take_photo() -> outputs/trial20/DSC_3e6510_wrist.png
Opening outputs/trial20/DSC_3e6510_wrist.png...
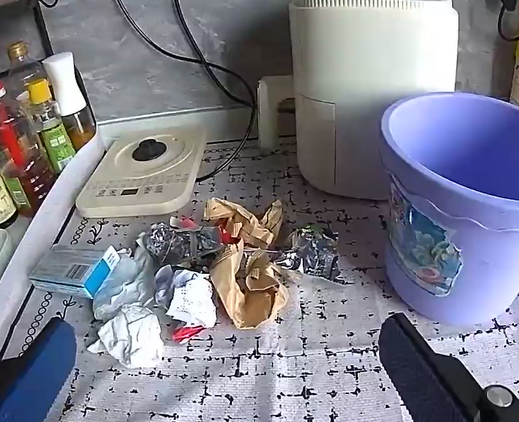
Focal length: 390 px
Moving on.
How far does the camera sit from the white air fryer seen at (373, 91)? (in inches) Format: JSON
{"result_in": 15.3}
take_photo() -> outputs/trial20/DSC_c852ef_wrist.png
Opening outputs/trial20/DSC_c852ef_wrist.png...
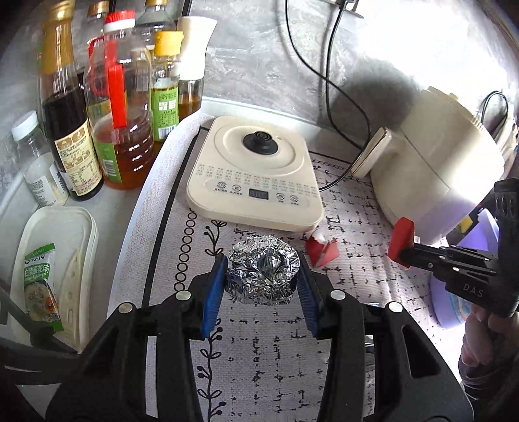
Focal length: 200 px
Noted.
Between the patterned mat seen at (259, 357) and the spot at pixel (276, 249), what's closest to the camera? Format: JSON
{"result": "spot at pixel (276, 249)"}
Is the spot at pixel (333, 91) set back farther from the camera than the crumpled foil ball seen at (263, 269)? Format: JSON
{"result": true}
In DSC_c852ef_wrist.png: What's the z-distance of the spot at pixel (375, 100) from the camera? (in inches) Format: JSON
{"result_in": 12.4}
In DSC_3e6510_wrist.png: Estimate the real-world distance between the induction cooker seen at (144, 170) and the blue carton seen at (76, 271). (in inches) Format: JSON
{"result_in": 8.3}
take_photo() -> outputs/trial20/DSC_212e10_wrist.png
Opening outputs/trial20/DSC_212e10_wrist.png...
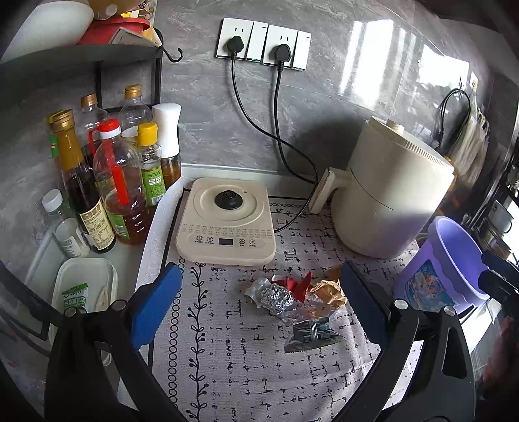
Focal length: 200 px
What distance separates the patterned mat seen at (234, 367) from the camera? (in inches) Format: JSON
{"result_in": 7.7}
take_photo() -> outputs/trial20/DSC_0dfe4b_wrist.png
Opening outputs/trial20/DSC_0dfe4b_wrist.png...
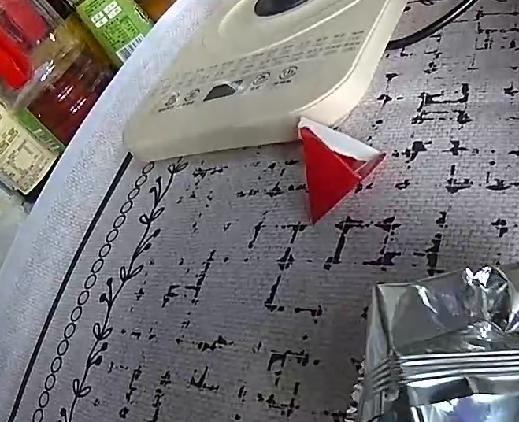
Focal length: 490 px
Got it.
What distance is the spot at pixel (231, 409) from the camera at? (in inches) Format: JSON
{"result_in": 6.9}
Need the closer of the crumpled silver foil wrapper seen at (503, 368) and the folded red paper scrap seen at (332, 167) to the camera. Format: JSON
{"result": "crumpled silver foil wrapper"}
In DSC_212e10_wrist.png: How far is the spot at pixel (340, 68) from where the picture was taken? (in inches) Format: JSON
{"result_in": 12.7}
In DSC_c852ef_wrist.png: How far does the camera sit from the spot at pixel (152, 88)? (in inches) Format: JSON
{"result_in": 7.8}
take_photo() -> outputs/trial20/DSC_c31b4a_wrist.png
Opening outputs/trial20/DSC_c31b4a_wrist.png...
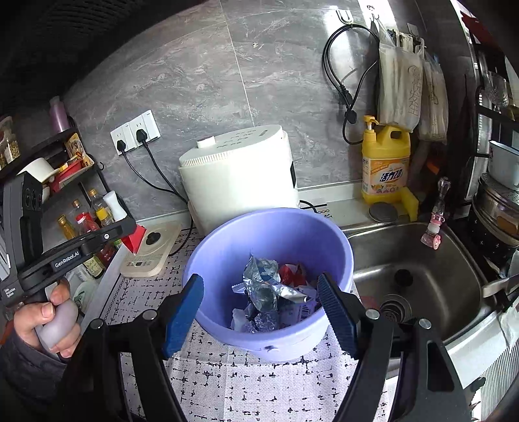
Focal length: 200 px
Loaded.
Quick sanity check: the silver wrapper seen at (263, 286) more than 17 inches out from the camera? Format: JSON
{"result": false}
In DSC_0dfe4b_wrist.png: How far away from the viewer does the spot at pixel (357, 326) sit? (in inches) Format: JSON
{"result_in": 6.7}
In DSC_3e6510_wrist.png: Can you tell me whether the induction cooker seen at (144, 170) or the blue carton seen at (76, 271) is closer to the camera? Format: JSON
{"result": "blue carton"}
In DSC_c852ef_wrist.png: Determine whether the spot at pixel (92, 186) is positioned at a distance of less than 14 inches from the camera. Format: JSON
{"result": true}
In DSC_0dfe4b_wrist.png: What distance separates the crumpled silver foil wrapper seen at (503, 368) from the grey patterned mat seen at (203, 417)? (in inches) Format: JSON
{"result_in": 4.8}
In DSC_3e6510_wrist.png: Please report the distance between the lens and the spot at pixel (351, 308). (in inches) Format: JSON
{"result_in": 14.2}
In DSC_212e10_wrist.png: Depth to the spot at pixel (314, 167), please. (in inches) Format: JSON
{"result_in": 17.3}
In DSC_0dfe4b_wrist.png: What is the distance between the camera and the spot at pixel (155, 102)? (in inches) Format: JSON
{"result_in": 12.5}
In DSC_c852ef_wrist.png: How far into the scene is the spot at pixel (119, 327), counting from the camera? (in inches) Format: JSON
{"result_in": 2.0}
